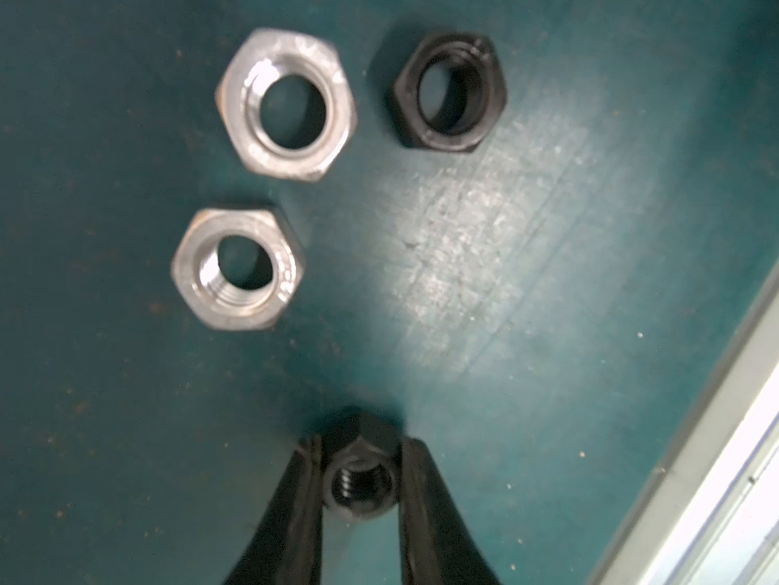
> Set the gripper width for the black nut at (464,51): how wide is it?
A. 2.2 cm
B. 1.2 cm
A. 2.2 cm
> Give the depth of the black nut at (464,51) relative to the camera.
A. 6.7 cm
B. 9.9 cm
A. 6.7 cm
